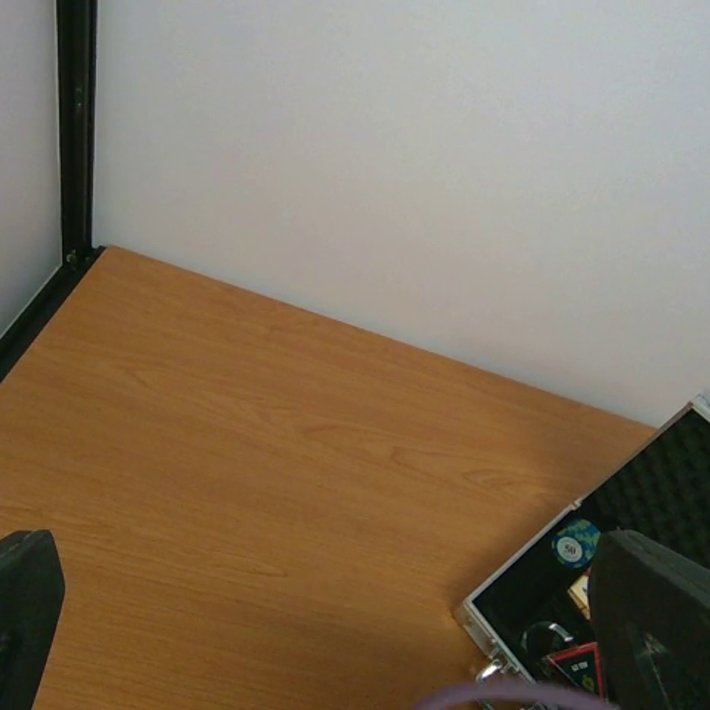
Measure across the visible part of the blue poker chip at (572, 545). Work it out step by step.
True size: about 5.6 cm
Edge pixels: (564, 564), (586, 519)
Size in the image = sqrt((586 - 564)^2 + (564 - 519)^2) = 50 px
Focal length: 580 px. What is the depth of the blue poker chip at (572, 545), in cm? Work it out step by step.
Distance from the camera = focal length * true size / size in the image = 580 * 5.6 / 50 = 65.0 cm
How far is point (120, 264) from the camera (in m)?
0.75
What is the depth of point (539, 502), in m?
0.68
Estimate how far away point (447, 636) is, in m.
0.53
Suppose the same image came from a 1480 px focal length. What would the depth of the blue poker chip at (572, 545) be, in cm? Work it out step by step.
Distance from the camera = focal length * true size / size in the image = 1480 * 5.6 / 50 = 165.8 cm
